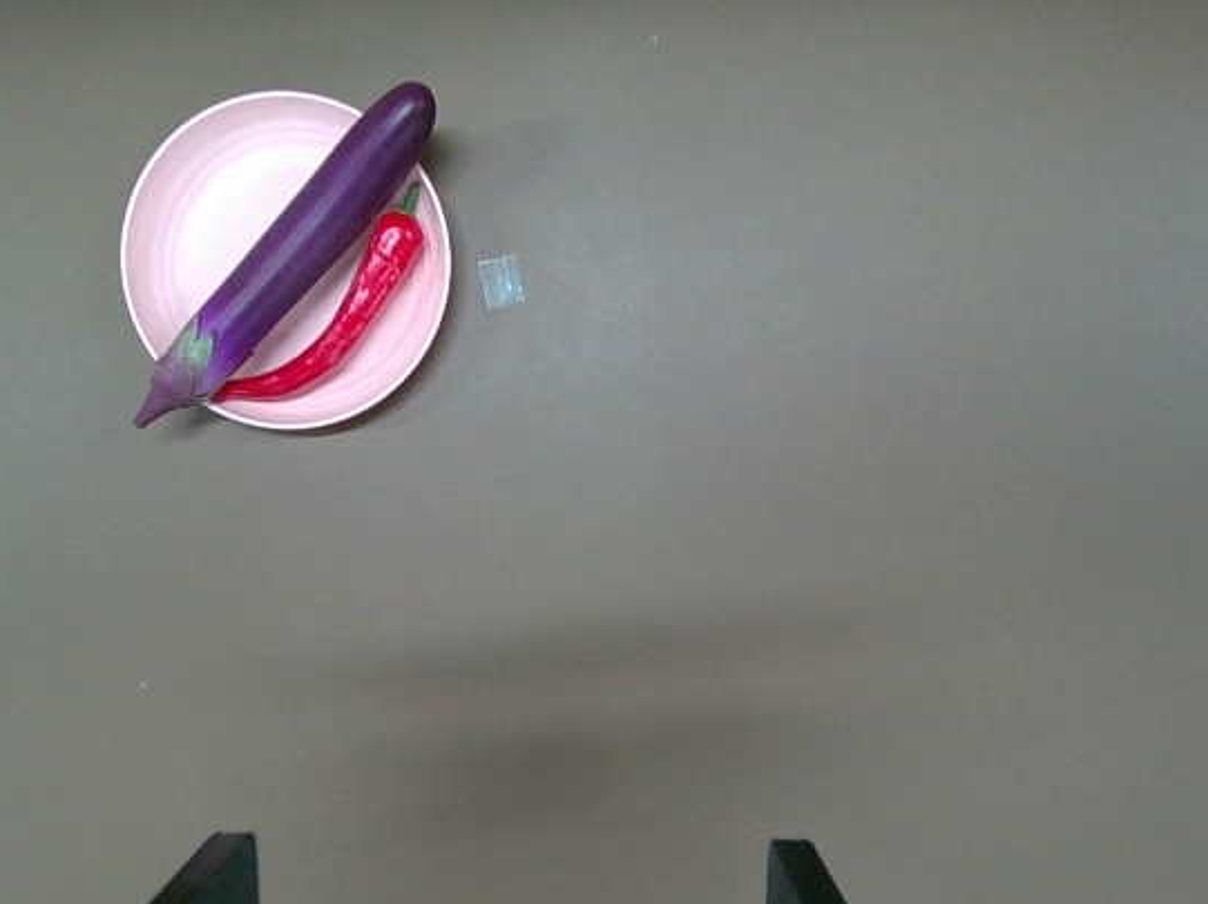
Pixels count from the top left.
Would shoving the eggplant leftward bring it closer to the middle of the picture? no
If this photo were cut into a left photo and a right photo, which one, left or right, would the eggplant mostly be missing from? right
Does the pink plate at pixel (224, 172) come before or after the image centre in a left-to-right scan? before
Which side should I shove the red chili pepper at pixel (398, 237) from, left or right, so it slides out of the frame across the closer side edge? right
